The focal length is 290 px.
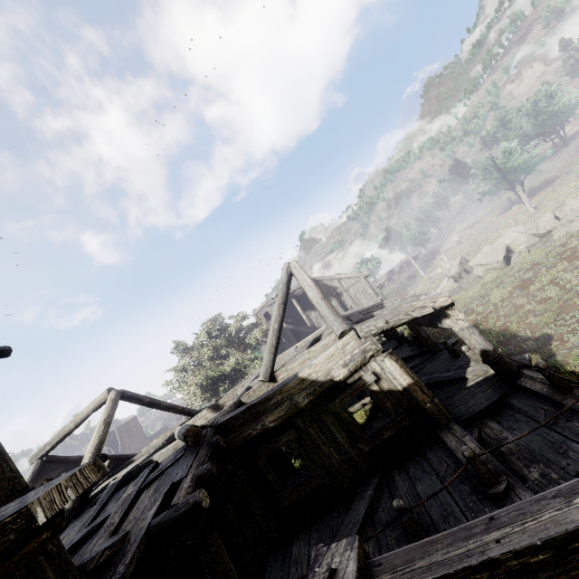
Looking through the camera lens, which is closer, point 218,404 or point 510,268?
point 218,404

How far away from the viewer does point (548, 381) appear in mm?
5781

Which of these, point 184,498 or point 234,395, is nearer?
point 184,498

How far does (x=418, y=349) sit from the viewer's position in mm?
12820

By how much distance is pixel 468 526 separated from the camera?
1.34m

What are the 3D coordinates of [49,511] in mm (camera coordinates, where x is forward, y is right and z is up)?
(1561, -1295, -1197)

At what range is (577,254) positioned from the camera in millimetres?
13438

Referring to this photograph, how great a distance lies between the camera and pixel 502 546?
1.18 m

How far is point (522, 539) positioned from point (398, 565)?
547mm

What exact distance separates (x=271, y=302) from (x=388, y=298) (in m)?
32.4

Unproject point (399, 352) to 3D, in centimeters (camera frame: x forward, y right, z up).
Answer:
(1467, 557, -319)

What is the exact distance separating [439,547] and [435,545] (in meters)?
0.02

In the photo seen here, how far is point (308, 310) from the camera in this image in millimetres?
31719

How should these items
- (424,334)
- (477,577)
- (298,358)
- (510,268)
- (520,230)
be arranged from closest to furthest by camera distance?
(477,577)
(298,358)
(424,334)
(510,268)
(520,230)

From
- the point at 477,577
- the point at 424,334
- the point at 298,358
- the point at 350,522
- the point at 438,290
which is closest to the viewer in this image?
the point at 477,577

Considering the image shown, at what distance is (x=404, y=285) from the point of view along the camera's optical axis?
177 ft

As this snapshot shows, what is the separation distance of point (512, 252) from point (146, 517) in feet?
91.7

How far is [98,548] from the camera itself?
16.0 feet

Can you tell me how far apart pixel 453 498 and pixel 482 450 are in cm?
112

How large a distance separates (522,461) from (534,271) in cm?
1340

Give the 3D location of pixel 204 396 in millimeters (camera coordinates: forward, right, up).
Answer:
(24906, -7277, -9223)

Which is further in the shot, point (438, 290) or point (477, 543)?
point (438, 290)

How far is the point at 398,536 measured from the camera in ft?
16.8
